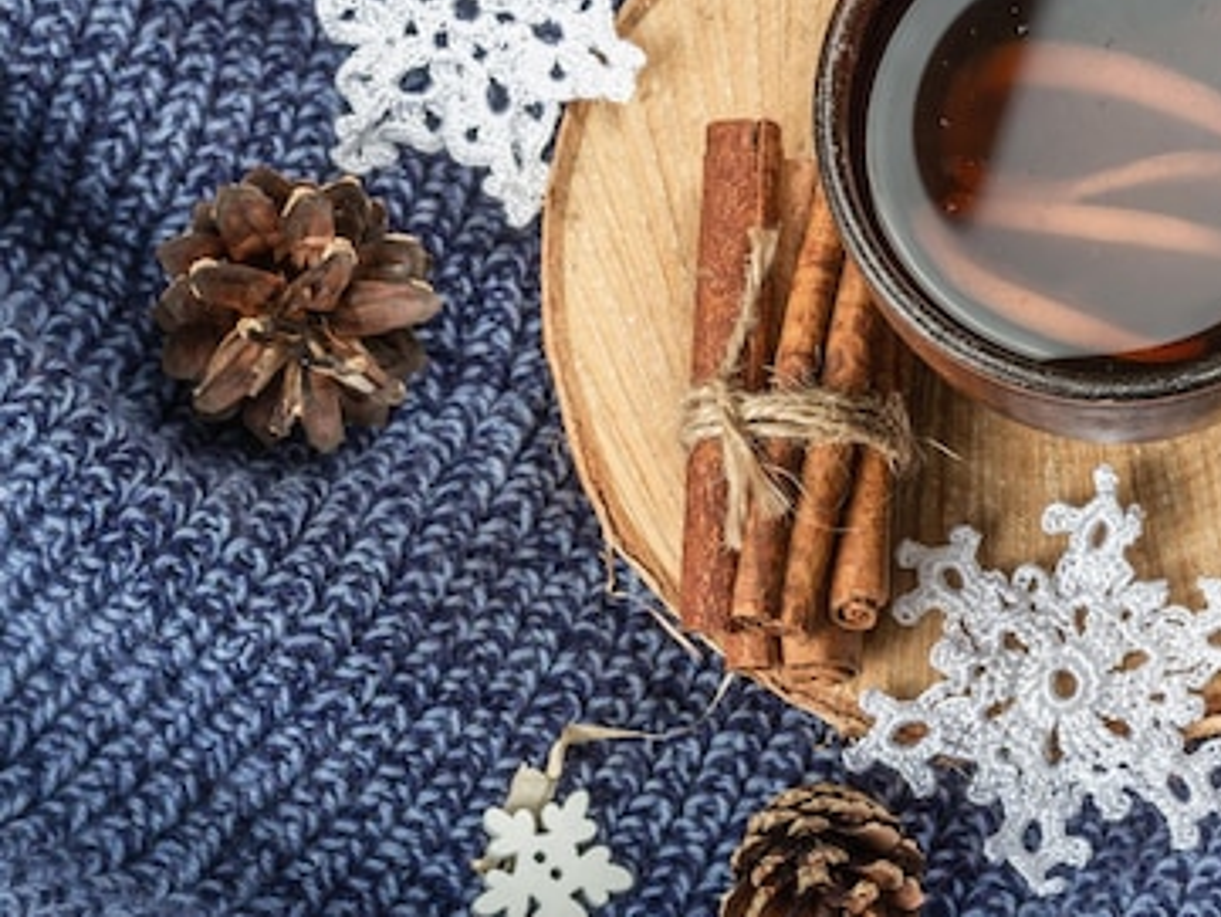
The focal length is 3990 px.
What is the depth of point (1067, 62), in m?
0.616
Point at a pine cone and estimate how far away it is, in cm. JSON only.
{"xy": [295, 306], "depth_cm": 66.8}
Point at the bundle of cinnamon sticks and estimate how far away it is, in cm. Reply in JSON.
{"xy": [782, 424], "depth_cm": 62.1}
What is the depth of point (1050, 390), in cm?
57.9
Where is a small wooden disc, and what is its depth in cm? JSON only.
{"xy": [999, 465], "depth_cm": 63.7}
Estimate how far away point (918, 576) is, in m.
0.633
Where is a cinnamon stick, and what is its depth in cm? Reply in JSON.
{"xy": [725, 350], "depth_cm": 62.9}
